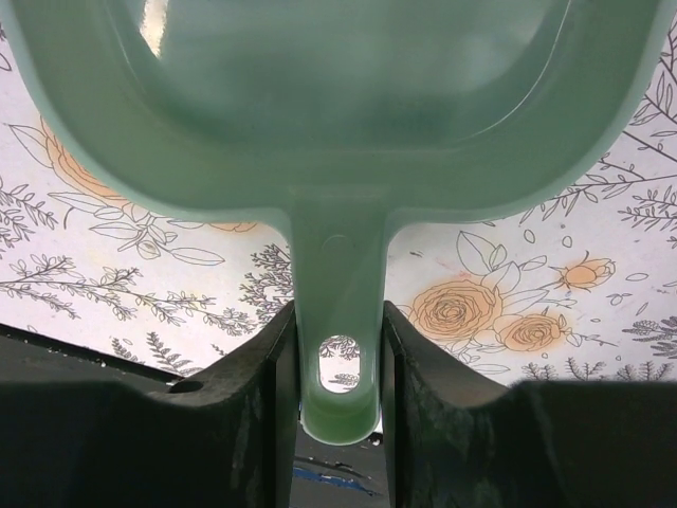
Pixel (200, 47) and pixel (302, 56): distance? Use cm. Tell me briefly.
Around 2.8cm.
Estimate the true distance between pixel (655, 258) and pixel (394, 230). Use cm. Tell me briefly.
Looks like 12.2cm.
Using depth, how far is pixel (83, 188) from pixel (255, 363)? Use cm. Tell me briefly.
About 10.1cm apart.
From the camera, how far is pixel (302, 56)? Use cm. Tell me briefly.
It's about 11.4cm away.
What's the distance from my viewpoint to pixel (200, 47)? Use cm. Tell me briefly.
The camera is 11.3cm from pixel (200, 47).
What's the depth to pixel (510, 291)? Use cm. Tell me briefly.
Looks like 17.4cm.
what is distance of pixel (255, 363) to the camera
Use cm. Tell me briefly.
That's 8.9cm.
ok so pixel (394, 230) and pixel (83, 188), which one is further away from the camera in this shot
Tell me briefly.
Pixel (83, 188) is further.
